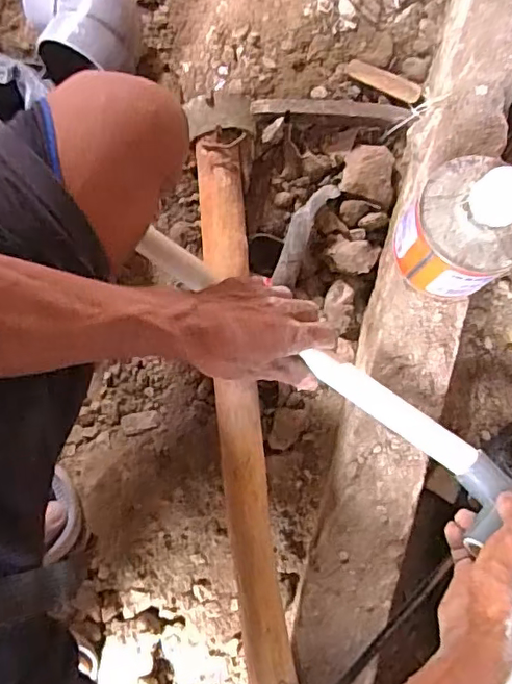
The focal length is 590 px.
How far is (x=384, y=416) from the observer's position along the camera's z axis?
51.2 centimetres

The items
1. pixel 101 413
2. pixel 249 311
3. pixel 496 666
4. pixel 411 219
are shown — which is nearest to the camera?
pixel 496 666

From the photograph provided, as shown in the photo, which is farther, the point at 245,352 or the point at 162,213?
the point at 162,213

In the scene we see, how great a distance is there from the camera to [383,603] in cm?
51.3

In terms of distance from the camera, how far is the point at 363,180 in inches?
25.21

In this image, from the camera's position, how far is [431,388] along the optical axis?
1.766 ft

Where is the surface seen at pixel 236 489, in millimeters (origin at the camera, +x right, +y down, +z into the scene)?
(-17, 129, 522)

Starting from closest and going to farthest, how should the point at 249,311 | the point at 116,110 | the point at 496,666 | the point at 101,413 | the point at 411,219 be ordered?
the point at 496,666 → the point at 116,110 → the point at 249,311 → the point at 411,219 → the point at 101,413

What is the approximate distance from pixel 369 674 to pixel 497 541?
0.18m

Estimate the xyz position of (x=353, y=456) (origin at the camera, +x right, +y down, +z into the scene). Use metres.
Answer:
(0.088, 0.103, 0.533)

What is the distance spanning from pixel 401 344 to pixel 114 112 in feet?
1.03

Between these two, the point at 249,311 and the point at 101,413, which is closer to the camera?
the point at 249,311

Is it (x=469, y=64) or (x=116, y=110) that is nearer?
(x=116, y=110)

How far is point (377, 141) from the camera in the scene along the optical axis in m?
0.66

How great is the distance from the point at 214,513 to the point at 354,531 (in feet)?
0.44

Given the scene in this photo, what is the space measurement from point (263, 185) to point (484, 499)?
1.260 ft

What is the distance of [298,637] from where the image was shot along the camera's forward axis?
0.52 m

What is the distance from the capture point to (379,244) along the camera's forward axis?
651 millimetres

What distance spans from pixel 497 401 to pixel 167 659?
41.7cm

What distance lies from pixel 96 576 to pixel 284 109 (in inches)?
20.03

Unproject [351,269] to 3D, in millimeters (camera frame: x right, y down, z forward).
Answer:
(101, -77, 619)

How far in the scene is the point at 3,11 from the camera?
0.69 metres

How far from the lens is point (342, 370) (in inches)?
20.04
